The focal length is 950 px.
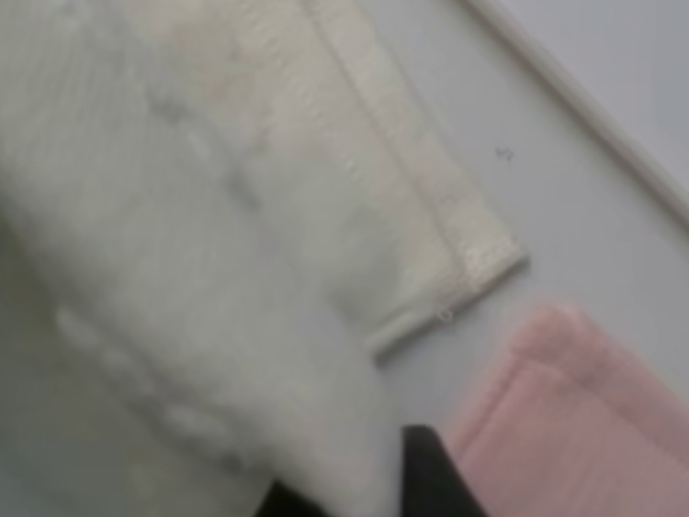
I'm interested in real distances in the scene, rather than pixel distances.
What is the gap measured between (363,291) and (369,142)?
3.5cm

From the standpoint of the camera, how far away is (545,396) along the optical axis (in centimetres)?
23.5

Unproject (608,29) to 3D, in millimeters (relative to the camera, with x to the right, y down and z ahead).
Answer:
(66, -58, 240)

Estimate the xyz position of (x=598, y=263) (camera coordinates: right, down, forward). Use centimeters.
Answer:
(6.3, 0.1, 24.0)

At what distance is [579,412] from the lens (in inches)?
9.37

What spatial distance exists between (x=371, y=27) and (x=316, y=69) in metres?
0.02

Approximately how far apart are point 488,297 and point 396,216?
0.100 ft

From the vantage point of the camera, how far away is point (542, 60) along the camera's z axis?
0.23m

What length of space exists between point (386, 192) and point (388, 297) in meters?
0.03

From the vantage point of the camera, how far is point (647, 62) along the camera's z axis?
24.3cm

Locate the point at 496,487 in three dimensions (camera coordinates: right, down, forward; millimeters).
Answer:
(36, 54, 231)

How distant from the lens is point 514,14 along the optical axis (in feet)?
0.77

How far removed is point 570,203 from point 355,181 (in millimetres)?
56

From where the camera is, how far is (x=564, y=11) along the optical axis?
0.24 meters

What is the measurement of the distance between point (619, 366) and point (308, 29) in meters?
0.11

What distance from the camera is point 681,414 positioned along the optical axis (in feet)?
0.81

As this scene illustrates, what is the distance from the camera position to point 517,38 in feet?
0.77

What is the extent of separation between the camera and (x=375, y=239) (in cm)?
22.2
